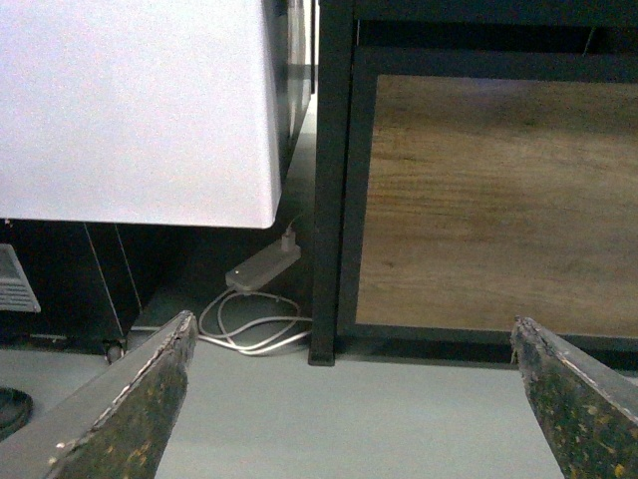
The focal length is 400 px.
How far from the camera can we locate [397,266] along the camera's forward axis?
0.631m

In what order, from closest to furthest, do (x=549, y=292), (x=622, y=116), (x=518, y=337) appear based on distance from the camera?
1. (x=518, y=337)
2. (x=622, y=116)
3. (x=549, y=292)

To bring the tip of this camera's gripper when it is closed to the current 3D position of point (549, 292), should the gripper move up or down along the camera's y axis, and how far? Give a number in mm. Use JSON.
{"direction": "down", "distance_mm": 57}

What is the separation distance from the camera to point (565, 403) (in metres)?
0.080

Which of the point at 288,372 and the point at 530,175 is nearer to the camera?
the point at 530,175

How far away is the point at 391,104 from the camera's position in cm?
50.1

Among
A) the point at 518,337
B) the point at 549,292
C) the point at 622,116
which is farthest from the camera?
the point at 549,292

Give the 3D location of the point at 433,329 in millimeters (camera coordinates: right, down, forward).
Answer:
(201, 151, 698)

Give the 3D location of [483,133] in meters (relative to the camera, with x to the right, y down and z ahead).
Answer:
(0.214, -0.143, 0.511)

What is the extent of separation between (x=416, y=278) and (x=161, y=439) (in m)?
0.589

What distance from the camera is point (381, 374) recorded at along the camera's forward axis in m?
0.762

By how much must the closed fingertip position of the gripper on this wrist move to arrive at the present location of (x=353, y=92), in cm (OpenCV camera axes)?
(3.4, -21.0, 39.3)

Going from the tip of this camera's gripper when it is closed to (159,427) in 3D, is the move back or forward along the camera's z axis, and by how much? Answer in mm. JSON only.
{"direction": "back", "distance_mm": 20}

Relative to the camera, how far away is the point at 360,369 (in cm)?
77.2

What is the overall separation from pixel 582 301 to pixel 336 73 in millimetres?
531

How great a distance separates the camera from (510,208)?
1.846 feet

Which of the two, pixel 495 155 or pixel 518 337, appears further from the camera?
pixel 495 155

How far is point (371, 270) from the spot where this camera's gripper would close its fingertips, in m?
0.543

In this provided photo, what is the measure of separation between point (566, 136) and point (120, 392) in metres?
0.585

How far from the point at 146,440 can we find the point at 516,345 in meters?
0.087

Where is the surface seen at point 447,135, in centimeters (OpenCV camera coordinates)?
(16.7, -14.1, 51.6)

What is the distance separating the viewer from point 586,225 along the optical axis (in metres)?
0.570

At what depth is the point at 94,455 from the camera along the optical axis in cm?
6.2

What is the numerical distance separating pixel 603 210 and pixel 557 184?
8.4cm

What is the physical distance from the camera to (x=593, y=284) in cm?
62.3

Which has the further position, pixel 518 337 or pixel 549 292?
pixel 549 292

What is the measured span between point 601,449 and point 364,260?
55.8 centimetres
